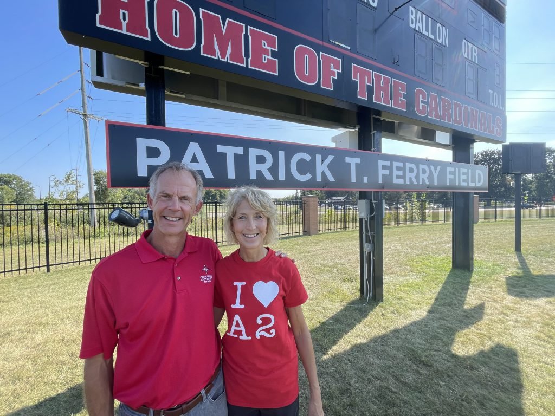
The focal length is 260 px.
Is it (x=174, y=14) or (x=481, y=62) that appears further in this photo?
(x=481, y=62)

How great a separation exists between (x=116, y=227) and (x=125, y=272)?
15894mm

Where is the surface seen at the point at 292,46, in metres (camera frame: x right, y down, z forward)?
(0.18, -1.85, 2.99)

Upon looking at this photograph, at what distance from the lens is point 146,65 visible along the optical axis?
90.4 inches

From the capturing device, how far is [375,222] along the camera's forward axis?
15.3ft

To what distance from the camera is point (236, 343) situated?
4.89 ft

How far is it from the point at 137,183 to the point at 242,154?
38.6 inches

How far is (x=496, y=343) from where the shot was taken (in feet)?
11.2

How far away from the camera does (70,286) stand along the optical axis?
5.51 meters

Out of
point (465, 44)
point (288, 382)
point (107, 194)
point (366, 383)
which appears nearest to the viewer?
point (288, 382)

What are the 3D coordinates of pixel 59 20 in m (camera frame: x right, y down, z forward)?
(-1.49, -1.28, 1.79)

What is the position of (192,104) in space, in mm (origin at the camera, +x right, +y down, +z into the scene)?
(-1172, -1427, 3619)

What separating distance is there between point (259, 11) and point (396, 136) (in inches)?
169

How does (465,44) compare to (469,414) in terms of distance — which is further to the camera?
(465,44)

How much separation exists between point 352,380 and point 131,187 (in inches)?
112

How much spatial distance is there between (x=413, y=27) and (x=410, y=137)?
2226 millimetres

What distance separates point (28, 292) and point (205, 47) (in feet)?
19.5

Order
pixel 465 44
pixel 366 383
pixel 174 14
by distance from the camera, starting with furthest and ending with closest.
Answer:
1. pixel 465 44
2. pixel 366 383
3. pixel 174 14

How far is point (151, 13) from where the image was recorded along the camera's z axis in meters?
2.10

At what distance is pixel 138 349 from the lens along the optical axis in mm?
1246

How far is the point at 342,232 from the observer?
1452 centimetres

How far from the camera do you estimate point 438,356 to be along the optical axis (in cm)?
313

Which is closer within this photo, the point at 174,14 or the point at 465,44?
the point at 174,14
